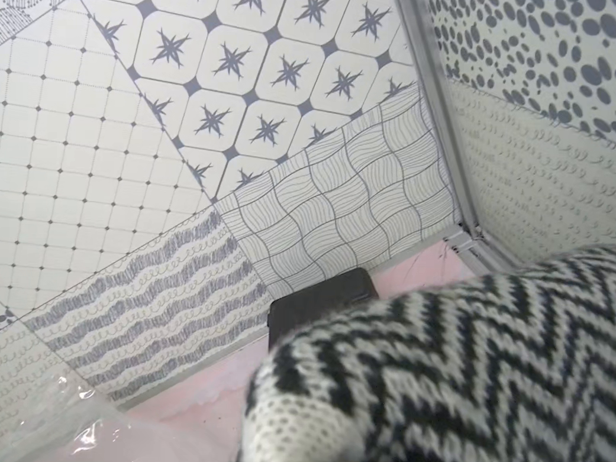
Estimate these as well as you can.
Out of the spot at pixel [512, 146] and the spot at pixel [22, 402], which one is the farther away? Answer: the spot at pixel [22, 402]
Out of the spot at pixel [194, 436] and the spot at pixel [45, 41], which one is the farther away? Answer: the spot at pixel [194, 436]
Out of the spot at pixel [105, 29] and the spot at pixel [296, 125], which one is the farther away? Answer: the spot at pixel [296, 125]
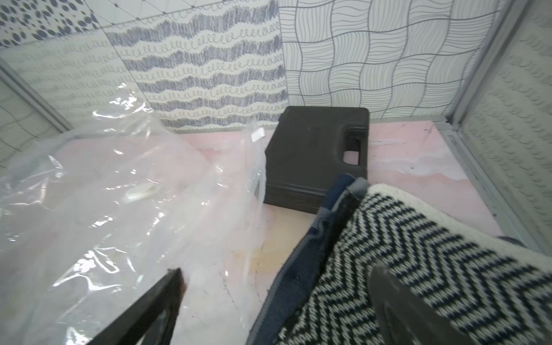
Out of the spot at pixel [386, 86] and the spot at pixel [87, 282], which one is the farther away? Answer: the spot at pixel [386, 86]
Out of the spot at pixel [100, 47] and the spot at pixel [495, 108], which one is the farther away? Answer: the spot at pixel [100, 47]
Out of the spot at pixel [410, 58] and the spot at pixel [426, 116], which one is the farther away? Answer: the spot at pixel [426, 116]
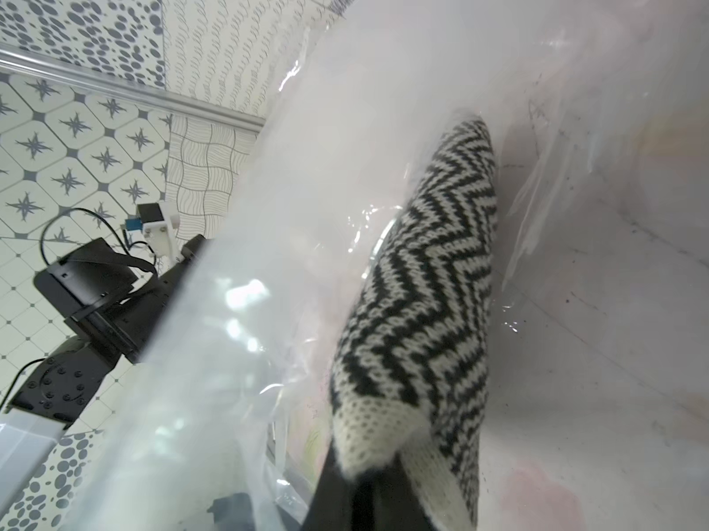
Out of the spot at pixel [683, 182] and the spot at pixel [562, 104], which one is the farther away? Answer: the spot at pixel [562, 104]
Out of the spot at pixel [44, 369] and the spot at pixel [27, 88], which one is the farther away? Answer: the spot at pixel [27, 88]
Out of the spot at pixel [666, 101] and the spot at pixel [169, 297], which one is the farther away? Answer: the spot at pixel [169, 297]
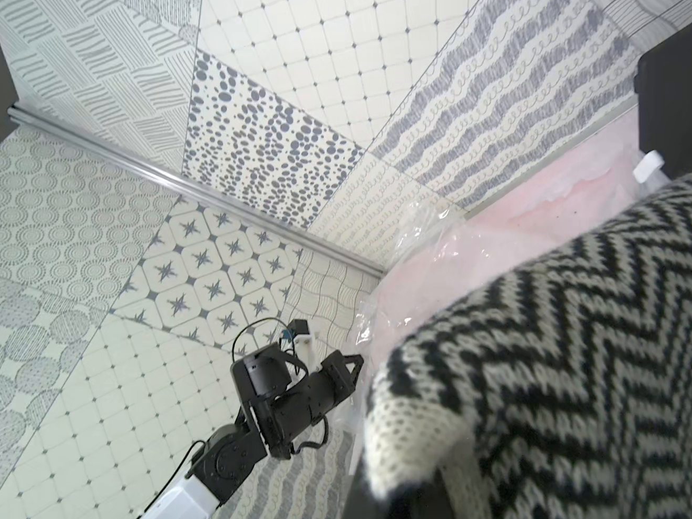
Out of the spot at pixel [110, 151] and the spot at pixel [560, 216], which one is the farther away? Answer: the spot at pixel [110, 151]
Out of the spot at pixel [410, 153] and the spot at pixel [396, 430], which one is the farther away? Answer: the spot at pixel [410, 153]
